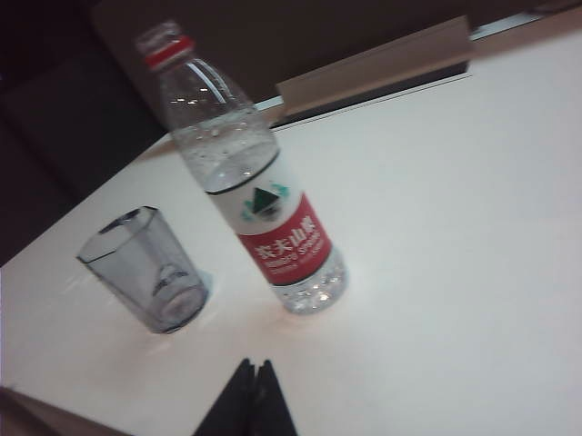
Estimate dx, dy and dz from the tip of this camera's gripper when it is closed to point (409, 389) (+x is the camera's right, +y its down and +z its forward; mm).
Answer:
(75, 64, 148)

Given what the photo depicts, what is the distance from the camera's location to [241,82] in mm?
897

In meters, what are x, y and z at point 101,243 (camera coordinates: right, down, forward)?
(-0.186, 0.026, 0.398)

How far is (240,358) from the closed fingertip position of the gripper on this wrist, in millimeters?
246

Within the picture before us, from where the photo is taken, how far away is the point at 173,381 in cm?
34.3

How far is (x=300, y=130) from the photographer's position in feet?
2.32

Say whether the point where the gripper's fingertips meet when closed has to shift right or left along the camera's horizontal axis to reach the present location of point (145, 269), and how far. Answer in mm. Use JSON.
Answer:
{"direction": "left", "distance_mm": 122}

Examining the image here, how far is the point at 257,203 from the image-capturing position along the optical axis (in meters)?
0.28

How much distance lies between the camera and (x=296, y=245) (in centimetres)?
29.6

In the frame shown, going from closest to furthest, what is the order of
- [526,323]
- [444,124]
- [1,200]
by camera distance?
[526,323]
[444,124]
[1,200]

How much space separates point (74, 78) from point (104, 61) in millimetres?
99

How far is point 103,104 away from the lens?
1102 millimetres

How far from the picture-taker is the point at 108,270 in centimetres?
35.1

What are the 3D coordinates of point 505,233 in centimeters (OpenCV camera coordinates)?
(15.4, 1.3, 30.6)

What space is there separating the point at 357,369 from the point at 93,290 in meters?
0.43

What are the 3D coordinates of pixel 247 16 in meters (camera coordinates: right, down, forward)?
(-0.092, -0.381, 0.790)

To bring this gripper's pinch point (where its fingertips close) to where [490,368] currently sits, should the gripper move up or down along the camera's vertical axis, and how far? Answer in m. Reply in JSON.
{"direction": "down", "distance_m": 0.047}

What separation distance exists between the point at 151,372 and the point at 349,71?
0.58 metres

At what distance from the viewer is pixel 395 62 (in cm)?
68.9

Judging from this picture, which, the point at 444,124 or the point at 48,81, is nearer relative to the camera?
the point at 444,124

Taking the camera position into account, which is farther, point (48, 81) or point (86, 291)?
point (48, 81)

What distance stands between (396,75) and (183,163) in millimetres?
465

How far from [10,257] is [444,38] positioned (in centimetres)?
97.5

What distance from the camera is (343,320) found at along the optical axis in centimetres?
31.1

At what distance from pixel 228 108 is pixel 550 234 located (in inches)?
9.19

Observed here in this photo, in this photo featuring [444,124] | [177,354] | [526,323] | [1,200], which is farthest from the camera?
[1,200]

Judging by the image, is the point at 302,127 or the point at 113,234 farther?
the point at 302,127
